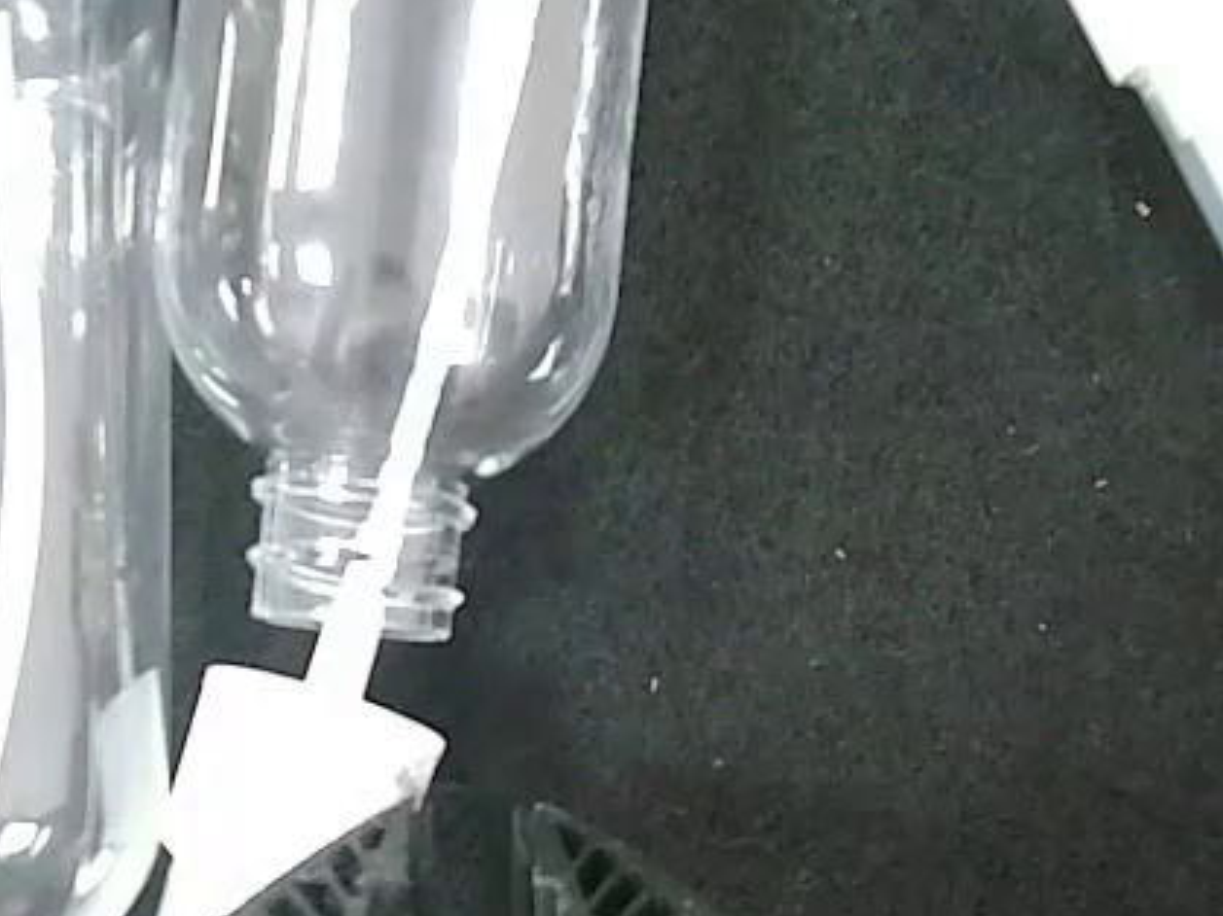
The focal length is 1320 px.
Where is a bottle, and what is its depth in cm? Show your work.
Location: (328, 88)
Endpoints: (158, 269), (614, 315)
Size in the image = √((614 − 158)² + (315 − 269)²) = 458 px
Actual size ≈ 4.1 cm
Distance = focal length × actual size ÷ size in the image = 1320 × 4.1 ÷ 458 = 11.8 cm
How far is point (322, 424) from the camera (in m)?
0.116
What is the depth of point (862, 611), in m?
0.136
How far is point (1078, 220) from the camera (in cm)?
13.8
